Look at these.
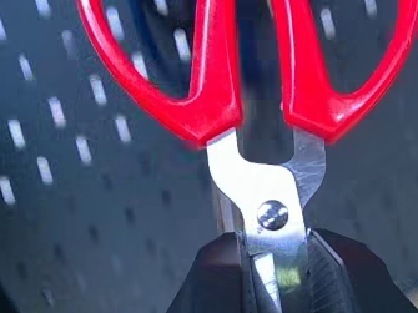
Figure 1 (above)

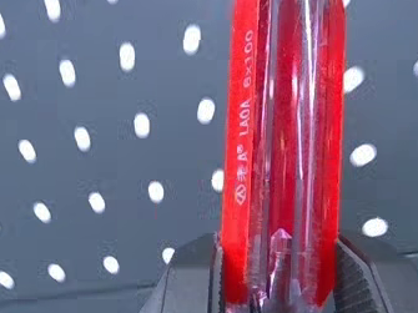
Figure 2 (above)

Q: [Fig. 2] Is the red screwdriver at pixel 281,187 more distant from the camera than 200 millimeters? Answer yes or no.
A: no
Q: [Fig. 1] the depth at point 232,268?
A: 82 millimeters
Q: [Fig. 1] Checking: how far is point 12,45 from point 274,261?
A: 180 millimeters
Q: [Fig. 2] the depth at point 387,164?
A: 143 millimeters
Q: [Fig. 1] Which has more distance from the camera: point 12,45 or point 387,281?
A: point 12,45
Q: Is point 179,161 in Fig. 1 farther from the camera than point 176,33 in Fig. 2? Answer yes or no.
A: yes
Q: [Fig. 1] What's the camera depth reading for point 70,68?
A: 229 millimeters
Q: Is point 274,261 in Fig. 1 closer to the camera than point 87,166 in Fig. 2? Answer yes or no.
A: yes
